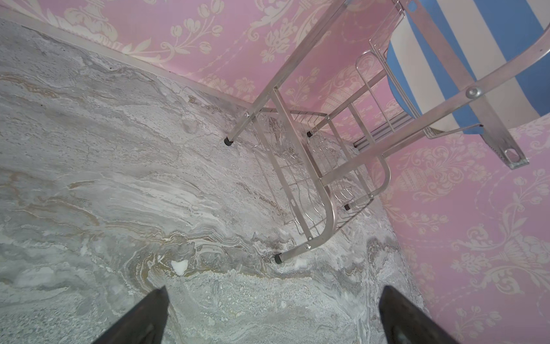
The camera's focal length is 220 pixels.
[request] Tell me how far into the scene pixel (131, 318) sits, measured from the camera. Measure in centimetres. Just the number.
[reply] 7.2
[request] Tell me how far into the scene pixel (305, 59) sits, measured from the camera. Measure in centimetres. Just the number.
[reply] 50.0
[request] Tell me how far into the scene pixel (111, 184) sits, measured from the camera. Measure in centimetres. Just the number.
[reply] 27.3
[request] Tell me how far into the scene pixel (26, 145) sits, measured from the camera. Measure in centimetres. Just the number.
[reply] 23.6
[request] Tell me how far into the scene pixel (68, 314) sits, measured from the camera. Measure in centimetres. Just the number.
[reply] 20.3
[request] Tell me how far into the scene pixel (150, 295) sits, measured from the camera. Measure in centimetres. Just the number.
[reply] 8.3
